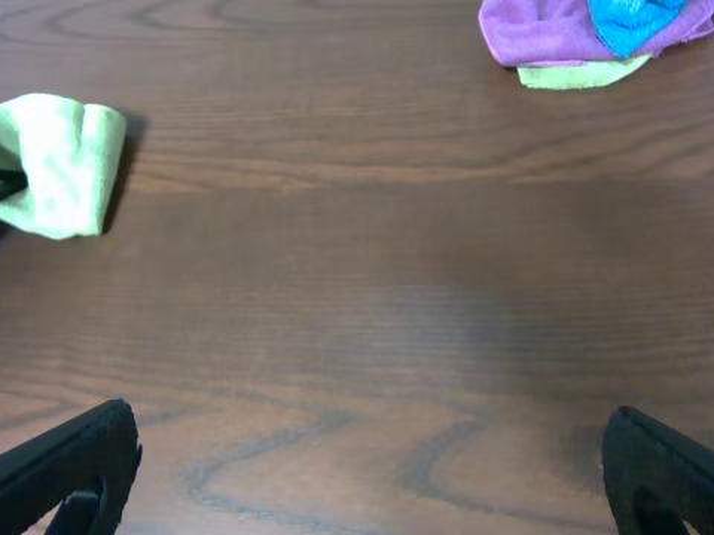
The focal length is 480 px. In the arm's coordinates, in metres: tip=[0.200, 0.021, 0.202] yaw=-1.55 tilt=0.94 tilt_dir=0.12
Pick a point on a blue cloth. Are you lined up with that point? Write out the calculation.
Blue cloth: pixel (631, 21)
Where the gripper would land, going straight down: (417, 500)
Offset right in the image ≈ 0.179 m
Offset up in the image ≈ 0.320 m
Image right, in the arm's axes = (cos(yaw), sin(yaw)) = (cos(-1.55), sin(-1.55)) = (0.021, -1.000)
Image up, in the arm's axes = (-sin(yaw), cos(yaw)) = (1.000, 0.021)
Move = offset right × image right + offset up × image up = 0.179 × (0.021, -1.000) + 0.320 × (1.000, 0.021) = (0.324, -0.172) m
Goal = tip + move = (0.200, 0.021) + (0.324, -0.172) = (0.524, -0.151) m
Length of the move = √(0.324² + (-0.172)²) = 0.367 m
Lined up (within 0.02 m)? 0.367 ≥ 0.02, so no
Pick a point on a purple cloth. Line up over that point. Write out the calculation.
Purple cloth: pixel (539, 31)
Where the gripper would land, going straight down: (417, 500)
Offset right in the image ≈ 0.116 m
Offset up in the image ≈ 0.338 m
Image right, in the arm's axes = (cos(yaw), sin(yaw)) = (cos(-1.55), sin(-1.55)) = (0.021, -1.000)
Image up, in the arm's axes = (-sin(yaw), cos(yaw)) = (1.000, 0.021)
Move = offset right × image right + offset up × image up = 0.116 × (0.021, -1.000) + 0.338 × (1.000, 0.021) = (0.340, -0.109) m
Goal = tip + move = (0.200, 0.021) + (0.340, -0.109) = (0.540, -0.088) m
Length of the move = √(0.340² + (-0.109)²) = 0.357 m
Lined up before moving (within 0.02 m)? 0.357 ≥ 0.02, so no
